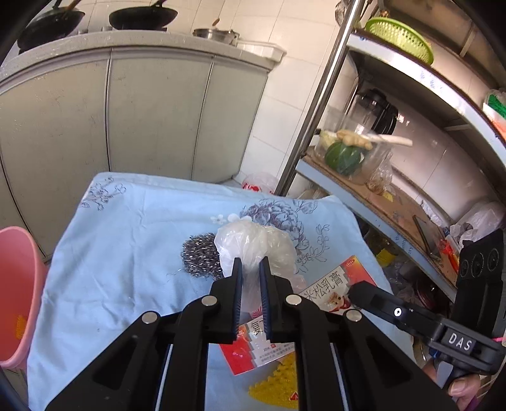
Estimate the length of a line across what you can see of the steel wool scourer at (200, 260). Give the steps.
Actual size: about 4.4 cm
Endpoints: (196, 235), (204, 277)
Size in pixels = sqrt((204 - 196)^2 + (277 - 235)^2) = 43 px
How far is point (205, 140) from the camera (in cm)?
82.8
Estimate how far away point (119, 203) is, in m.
0.241
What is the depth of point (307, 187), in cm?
87.5
